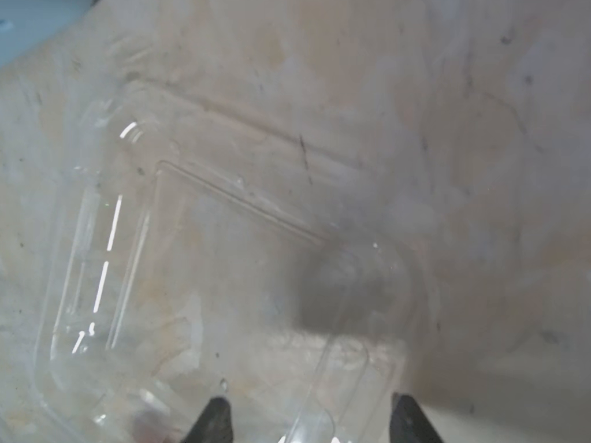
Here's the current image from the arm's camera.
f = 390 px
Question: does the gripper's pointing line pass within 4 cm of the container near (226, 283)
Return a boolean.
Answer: true

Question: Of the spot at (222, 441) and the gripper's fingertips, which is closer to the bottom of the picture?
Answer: The spot at (222, 441) is closer to the bottom edge than the gripper's fingertips.

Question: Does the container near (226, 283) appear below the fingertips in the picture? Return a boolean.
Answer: False.

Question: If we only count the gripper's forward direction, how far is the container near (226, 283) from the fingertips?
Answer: Around 0.9 in forward.

